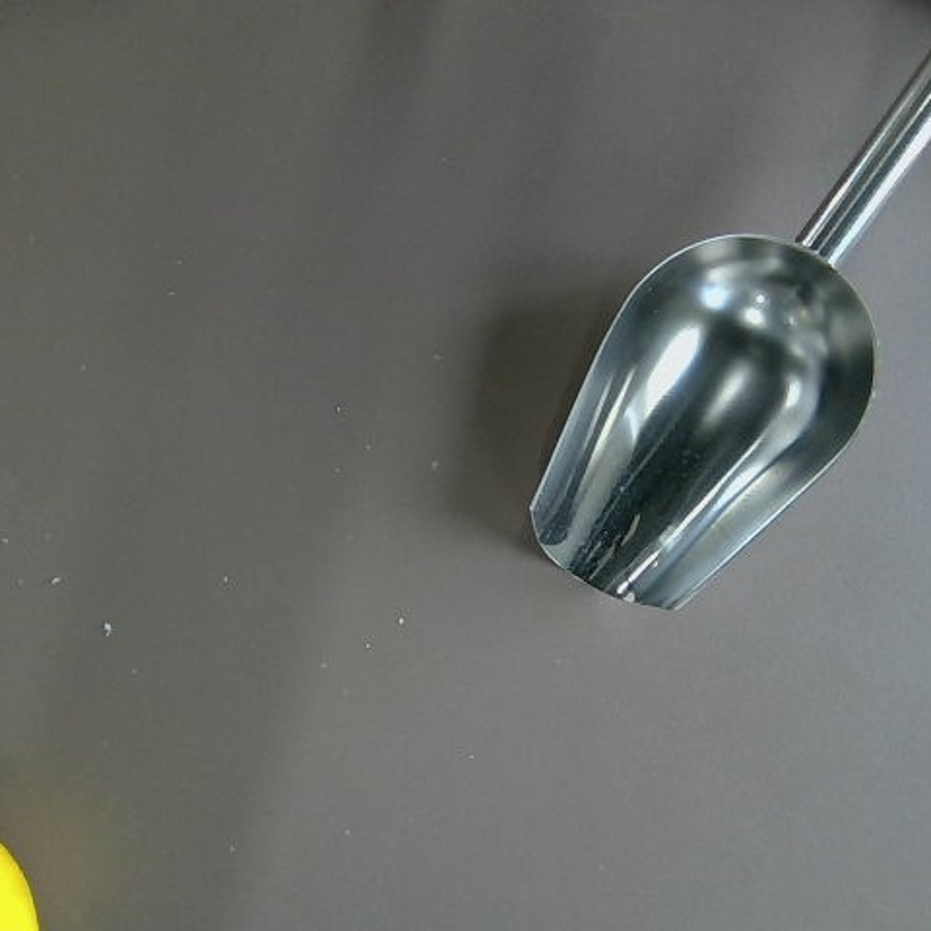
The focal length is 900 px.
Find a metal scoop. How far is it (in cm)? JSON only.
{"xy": [716, 419], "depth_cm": 33.8}
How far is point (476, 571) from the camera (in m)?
0.356
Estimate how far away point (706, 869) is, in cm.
36.4
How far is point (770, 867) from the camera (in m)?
0.366
